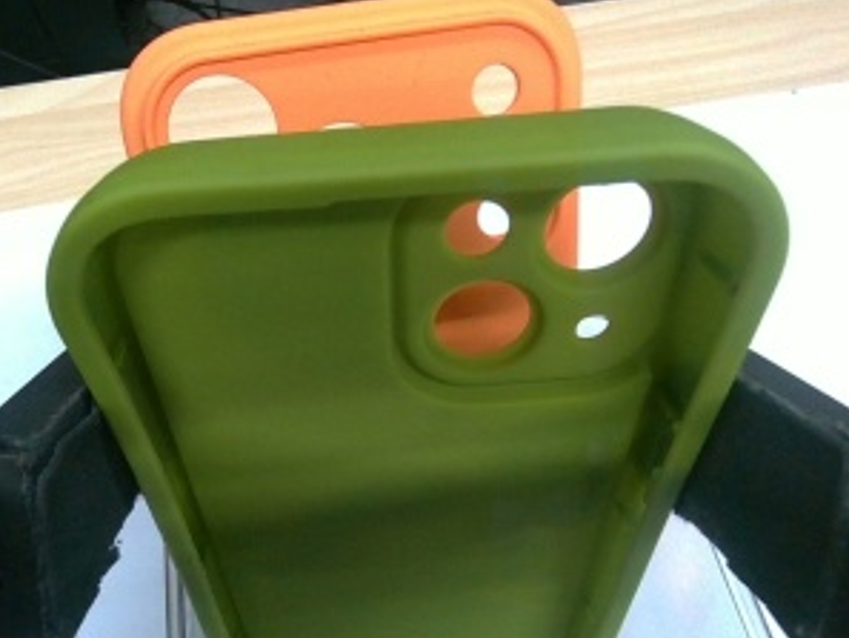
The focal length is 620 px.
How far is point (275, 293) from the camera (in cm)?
7.3
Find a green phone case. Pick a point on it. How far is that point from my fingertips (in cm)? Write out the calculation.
Where the fingertips would meet: at (398, 361), depth ≈ 11.4 cm
Green phone case: at (410, 490), depth ≈ 9.1 cm
Ahead = object depth - fingertip depth = 9.1 - 11.4 = -2.3 cm
Right of the fingertips ≈ 0.0 cm
Down from the fingertips ≈ 1.7 cm
Distance = sqrt(ahead^2 + right^2 + down^2) = sqrt((-2.3)^2 + 0.0^2 + 1.7^2) = 2.9 cm
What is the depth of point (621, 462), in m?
0.089
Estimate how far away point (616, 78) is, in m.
0.294
